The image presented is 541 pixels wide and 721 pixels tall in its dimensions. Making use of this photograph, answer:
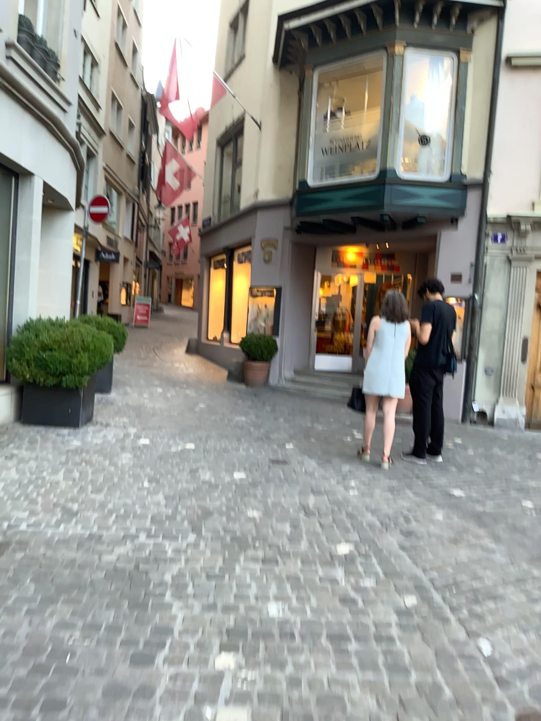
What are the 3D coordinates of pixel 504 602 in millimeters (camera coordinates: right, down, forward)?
(1150, 1225, 2957)

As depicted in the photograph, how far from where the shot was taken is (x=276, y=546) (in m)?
3.48

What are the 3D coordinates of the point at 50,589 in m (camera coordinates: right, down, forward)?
(-1.00, 1.08, 2.75)

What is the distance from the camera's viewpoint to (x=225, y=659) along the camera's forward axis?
2307 mm

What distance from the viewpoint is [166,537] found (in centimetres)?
347

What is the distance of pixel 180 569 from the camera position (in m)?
3.07

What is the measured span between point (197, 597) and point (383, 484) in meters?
2.50

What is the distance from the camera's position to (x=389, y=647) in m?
2.48

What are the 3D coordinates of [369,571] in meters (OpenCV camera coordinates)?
(0.53, 1.17, 3.22)

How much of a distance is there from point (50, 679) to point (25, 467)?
2.65 metres

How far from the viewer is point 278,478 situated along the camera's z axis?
4855 millimetres

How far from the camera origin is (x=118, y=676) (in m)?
2.15

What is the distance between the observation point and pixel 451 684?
225 cm

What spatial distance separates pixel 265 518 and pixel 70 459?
1810mm

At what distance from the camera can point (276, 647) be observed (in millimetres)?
2414
